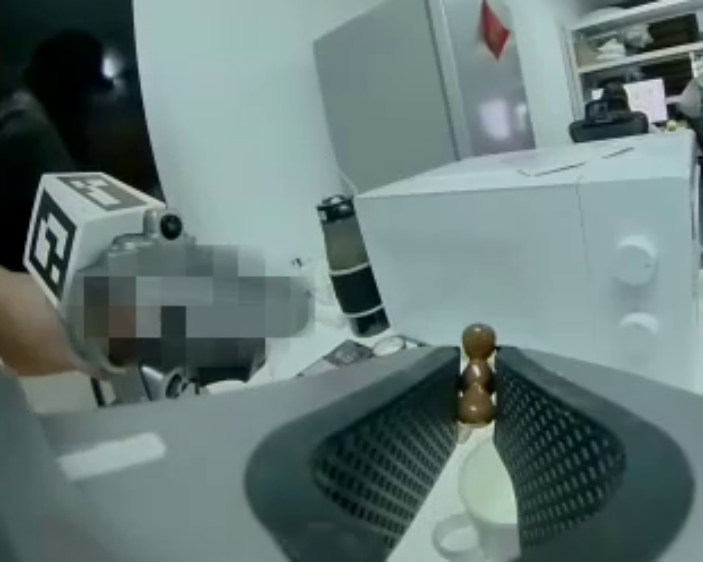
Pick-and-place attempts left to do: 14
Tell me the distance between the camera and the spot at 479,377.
108 millimeters.
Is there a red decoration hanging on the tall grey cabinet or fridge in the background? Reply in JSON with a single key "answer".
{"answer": "yes"}
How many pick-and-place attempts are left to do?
There are 14 pick-and-place attempts left to do.
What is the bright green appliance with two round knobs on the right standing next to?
The appliance with two round knobs is white, not green, and it stands next to a dark-banded bottle.
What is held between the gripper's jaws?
A brown object shaped like stacked beads
